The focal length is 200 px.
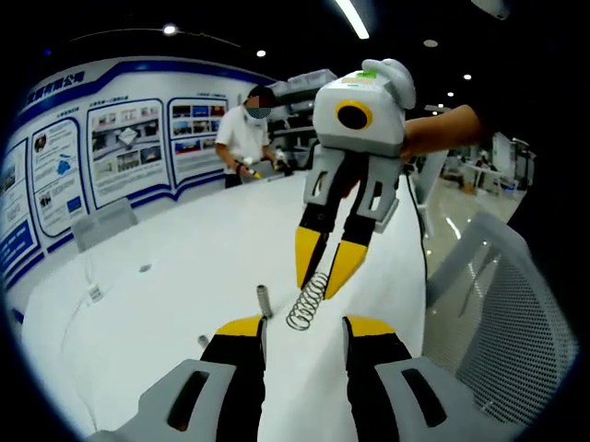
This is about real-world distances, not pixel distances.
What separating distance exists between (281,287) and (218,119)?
2678mm

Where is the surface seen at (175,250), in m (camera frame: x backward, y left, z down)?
(-0.474, 0.360, 0.072)

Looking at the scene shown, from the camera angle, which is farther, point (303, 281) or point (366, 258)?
point (366, 258)

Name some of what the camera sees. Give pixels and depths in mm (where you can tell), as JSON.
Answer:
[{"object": "spring", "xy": [306, 298]}, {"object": "pin", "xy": [263, 298], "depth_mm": 245}]

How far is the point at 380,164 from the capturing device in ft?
0.492

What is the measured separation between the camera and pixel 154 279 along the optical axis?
0.345 metres

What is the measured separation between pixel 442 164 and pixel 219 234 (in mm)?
1061

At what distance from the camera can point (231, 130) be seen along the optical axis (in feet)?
4.130

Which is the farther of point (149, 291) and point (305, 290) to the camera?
point (149, 291)

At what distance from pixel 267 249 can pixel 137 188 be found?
6.490 feet

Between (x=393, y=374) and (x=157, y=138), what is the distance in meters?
2.424

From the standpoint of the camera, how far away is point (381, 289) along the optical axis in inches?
11.70

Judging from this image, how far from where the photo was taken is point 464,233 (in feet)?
0.774

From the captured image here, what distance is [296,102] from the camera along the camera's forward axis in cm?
261.1

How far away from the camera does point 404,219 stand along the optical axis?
568 mm

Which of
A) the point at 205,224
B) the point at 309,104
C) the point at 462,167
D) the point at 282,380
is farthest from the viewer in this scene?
the point at 462,167

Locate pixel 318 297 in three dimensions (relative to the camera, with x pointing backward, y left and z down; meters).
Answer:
(-0.143, -0.013, 0.056)

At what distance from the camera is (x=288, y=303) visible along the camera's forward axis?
0.290m
